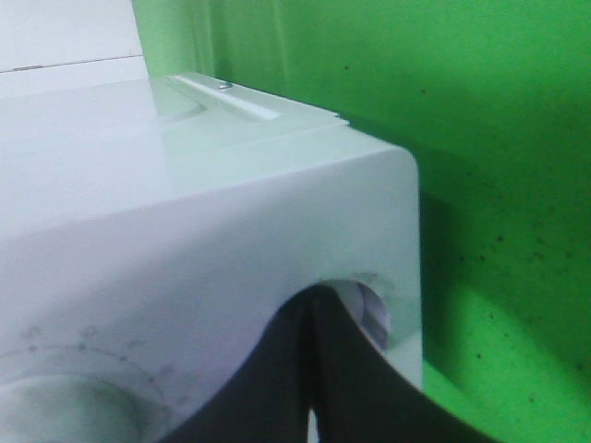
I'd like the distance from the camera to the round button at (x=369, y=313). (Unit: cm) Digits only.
12.0

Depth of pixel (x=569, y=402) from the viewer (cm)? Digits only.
10.7

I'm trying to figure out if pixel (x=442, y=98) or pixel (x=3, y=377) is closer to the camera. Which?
pixel (x=3, y=377)

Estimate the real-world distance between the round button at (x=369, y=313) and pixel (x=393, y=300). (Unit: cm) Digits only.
0.7

